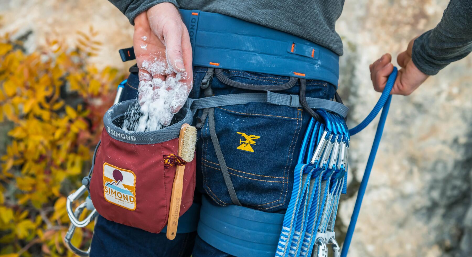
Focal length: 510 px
length (the black elastic loop at column 221, row 158): 155 mm
max dimension of the wooden climbing brush: 172 mm
the gray webbing strap at column 268, row 99 - width: 18 mm
